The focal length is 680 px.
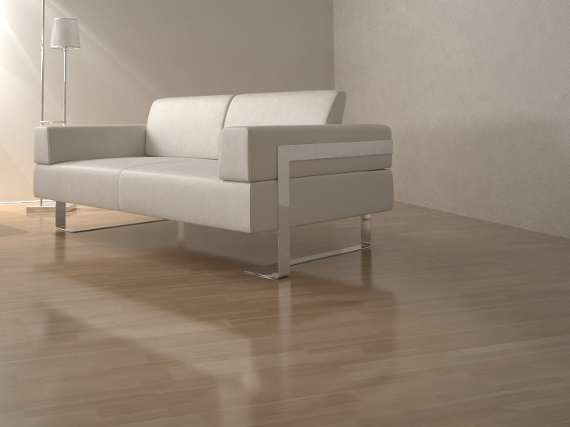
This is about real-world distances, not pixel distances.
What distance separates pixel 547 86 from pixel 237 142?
6.07 feet

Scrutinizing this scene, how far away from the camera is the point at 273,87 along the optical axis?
18.7ft

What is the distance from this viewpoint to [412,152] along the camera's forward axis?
15.7ft

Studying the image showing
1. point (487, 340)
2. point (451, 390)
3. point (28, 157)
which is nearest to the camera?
point (451, 390)

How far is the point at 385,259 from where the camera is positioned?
305 centimetres

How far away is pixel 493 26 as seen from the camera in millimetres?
3843

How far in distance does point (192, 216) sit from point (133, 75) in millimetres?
2850

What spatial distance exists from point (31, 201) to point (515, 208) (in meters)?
3.41

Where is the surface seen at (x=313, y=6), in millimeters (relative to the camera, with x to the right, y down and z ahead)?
(250, -1781, 5741)

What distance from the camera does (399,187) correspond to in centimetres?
501

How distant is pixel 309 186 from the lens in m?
2.76

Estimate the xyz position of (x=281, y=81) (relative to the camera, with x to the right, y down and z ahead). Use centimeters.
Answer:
(-3, -111, 572)

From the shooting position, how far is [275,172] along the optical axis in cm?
262

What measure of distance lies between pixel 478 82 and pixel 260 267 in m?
1.98

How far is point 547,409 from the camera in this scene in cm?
154

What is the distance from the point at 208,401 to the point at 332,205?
141 centimetres

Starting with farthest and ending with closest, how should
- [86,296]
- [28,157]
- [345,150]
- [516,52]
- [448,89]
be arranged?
1. [28,157]
2. [448,89]
3. [516,52]
4. [345,150]
5. [86,296]

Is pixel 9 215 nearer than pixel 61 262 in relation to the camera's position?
No

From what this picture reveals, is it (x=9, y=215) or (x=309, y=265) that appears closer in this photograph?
(x=309, y=265)

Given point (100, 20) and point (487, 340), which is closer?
point (487, 340)

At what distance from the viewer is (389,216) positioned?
14.1 feet

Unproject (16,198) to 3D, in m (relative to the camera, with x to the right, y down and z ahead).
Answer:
(-2.00, -0.11, 5.11)

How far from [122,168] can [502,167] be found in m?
2.12
